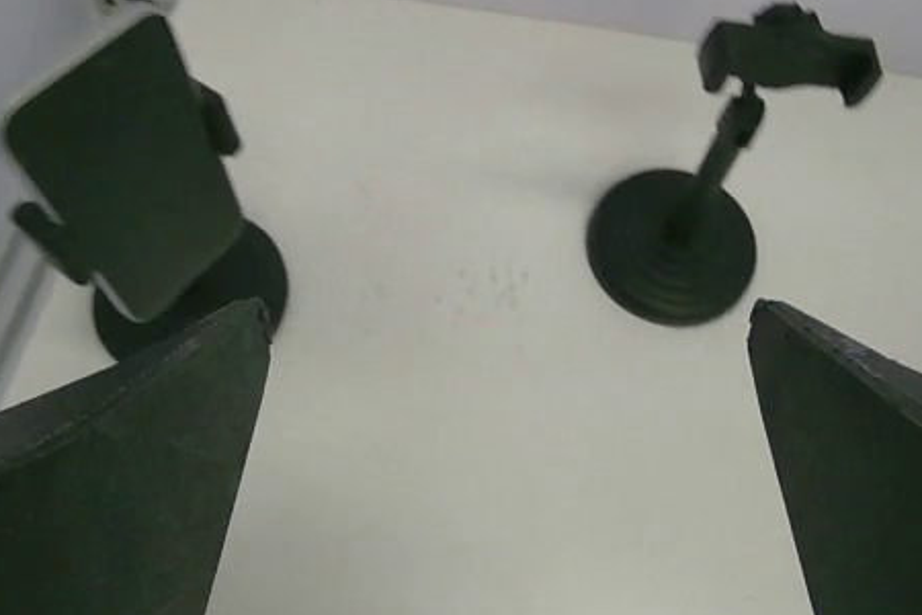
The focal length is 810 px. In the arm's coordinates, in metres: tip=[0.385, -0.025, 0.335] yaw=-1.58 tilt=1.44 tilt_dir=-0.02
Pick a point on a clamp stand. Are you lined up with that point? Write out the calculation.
Clamp stand: at (668, 242)
Going straight down, the gripper lands at: (458, 576)
Gap right in the image ≈ 0.125 m
Gap up in the image ≈ 0.197 m
Image right, in the arm's axes = (cos(yaw), sin(yaw)) = (cos(-1.58), sin(-1.58)) = (-0.009, -1.000)
Image up, in the arm's axes = (-sin(yaw), cos(yaw)) = (1.000, -0.009)
Move = gap right × image right + gap up × image up = 0.125 × (-0.009, -1.000) + 0.197 × (1.000, -0.009) = (0.196, -0.127) m
Target = tip + move = (0.385, -0.025) + (0.196, -0.127) = (0.581, -0.152) m
Length of the move = √(0.196² + (-0.127)²) = 0.234 m
Lined up (within 0.02 m)? 0.234 ≥ 0.02, so no
